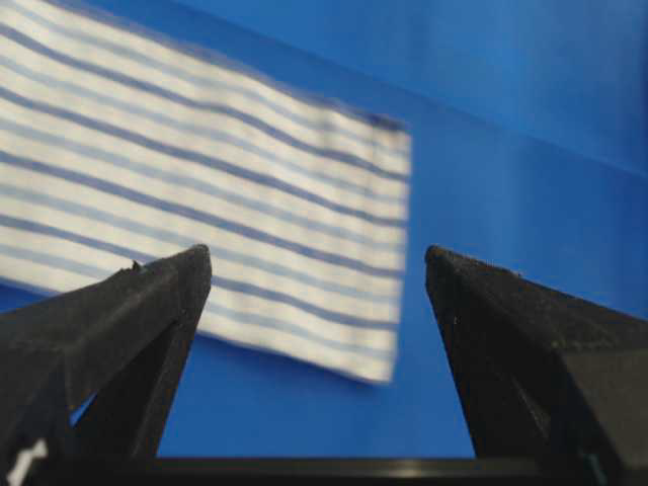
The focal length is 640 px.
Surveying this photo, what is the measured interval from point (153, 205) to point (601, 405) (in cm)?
23.0

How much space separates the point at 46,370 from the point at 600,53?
43.7cm

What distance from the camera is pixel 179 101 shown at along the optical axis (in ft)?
0.988

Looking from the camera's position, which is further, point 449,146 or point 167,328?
point 449,146

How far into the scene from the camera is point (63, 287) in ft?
0.858

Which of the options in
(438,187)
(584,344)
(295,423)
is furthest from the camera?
(438,187)

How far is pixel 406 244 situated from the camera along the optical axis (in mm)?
333

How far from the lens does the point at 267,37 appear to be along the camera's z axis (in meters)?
0.340

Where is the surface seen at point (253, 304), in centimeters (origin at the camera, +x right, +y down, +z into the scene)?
(-2.6, 2.9, 28.7)

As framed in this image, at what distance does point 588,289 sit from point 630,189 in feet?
0.265

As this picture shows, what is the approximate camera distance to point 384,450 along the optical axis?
299 millimetres

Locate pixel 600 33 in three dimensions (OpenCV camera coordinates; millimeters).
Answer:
(196, -140, 437)

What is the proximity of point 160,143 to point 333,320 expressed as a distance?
0.372 ft

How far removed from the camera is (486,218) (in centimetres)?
35.8

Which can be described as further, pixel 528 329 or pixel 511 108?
pixel 511 108

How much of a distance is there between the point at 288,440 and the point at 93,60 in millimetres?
192

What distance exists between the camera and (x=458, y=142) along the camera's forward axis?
366 millimetres

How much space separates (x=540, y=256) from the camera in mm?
363

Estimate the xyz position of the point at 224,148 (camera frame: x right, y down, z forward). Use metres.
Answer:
(-0.042, -0.043, 0.305)

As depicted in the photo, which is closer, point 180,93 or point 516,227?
point 180,93

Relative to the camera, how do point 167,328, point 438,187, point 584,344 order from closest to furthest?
point 584,344, point 167,328, point 438,187

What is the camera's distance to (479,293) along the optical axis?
0.124 metres

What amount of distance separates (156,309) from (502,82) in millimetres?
323
